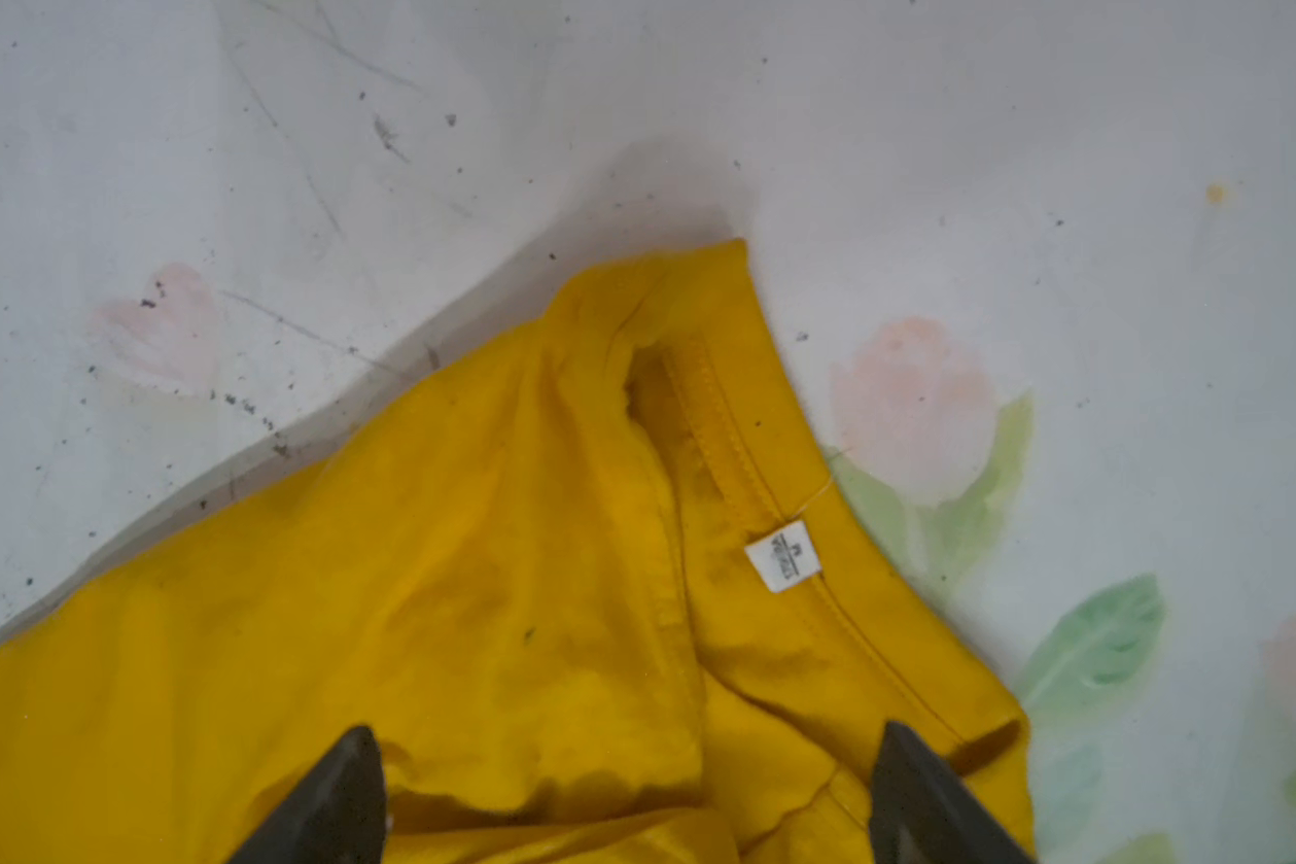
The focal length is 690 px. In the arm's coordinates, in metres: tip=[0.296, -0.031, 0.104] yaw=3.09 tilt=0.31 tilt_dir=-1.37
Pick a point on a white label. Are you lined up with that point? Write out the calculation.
White label: at (785, 556)
Where the gripper would land: (644, 534)
Error right in the picture: about 0.038 m
Error up in the picture: about -0.010 m
Picture right, in the arm's axes = (cos(yaw), sin(yaw)) = (cos(3.09), sin(3.09)) = (-0.999, 0.052)
Picture up, in the arm's axes = (-sin(yaw), cos(yaw)) = (-0.052, -0.999)
Move = error right * picture right + error up * picture up = 0.038 * (-0.999, 0.052) + (-0.010) * (-0.052, -0.999) = (-0.037, 0.012) m
Target = tip + move = (0.296, -0.031) + (-0.037, 0.012) = (0.259, -0.019) m
Length of the move = sqrt((-0.037)^2 + 0.012^2) = 0.039 m
Lined up (within 0.02 m)? 0.039 >= 0.02, so no
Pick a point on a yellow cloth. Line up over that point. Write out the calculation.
Yellow cloth: at (497, 586)
Where the gripper would land: (644, 534)
Error right in the picture: about -0.037 m
Error up in the picture: about -0.016 m
Picture right, in the arm's axes = (cos(yaw), sin(yaw)) = (cos(3.09), sin(3.09)) = (-0.999, 0.052)
Picture up, in the arm's axes = (-sin(yaw), cos(yaw)) = (-0.052, -0.999)
Move = error right * picture right + error up * picture up = -0.037 * (-0.999, 0.052) + (-0.016) * (-0.052, -0.999) = (0.038, 0.014) m
Target = tip + move = (0.296, -0.031) + (0.038, 0.014) = (0.334, -0.017) m
Length of the move = sqrt(0.038^2 + 0.014^2) = 0.040 m
Lined up to begin with (within 0.02 m)? 0.040 >= 0.02, so no
